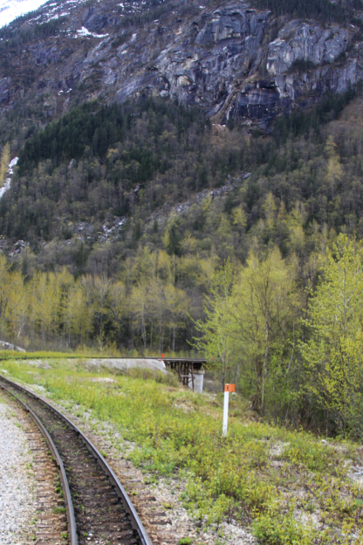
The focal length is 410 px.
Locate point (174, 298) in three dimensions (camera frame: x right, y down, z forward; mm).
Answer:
(-986, 3802, 57403)

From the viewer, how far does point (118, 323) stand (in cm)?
5961

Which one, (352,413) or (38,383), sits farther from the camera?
(38,383)

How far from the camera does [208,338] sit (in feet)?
91.4

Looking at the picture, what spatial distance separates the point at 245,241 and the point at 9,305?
137 ft

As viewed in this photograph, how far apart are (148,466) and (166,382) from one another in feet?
77.9

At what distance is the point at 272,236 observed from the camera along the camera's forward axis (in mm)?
77941

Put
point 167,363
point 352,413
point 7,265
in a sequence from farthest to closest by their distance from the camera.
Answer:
point 7,265, point 167,363, point 352,413

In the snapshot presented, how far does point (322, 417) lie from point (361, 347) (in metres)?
7.84

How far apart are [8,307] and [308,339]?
1952 inches

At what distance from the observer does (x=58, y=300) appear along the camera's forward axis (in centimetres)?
6013

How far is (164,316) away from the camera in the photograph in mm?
57541

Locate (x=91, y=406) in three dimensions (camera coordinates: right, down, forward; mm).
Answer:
(-3562, 5295, 15447)

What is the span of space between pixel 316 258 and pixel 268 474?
18.9m

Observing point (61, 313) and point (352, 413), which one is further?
point (61, 313)

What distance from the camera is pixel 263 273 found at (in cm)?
2249

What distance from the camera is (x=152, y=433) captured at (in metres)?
11.0

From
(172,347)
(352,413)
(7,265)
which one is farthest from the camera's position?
(7,265)

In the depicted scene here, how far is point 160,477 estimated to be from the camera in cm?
799

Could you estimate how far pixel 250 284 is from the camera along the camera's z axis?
2301cm

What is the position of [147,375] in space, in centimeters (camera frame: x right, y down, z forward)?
(-272, 840, 3219)

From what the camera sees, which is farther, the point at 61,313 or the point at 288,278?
the point at 61,313

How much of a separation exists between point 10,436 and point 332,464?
8.43 meters
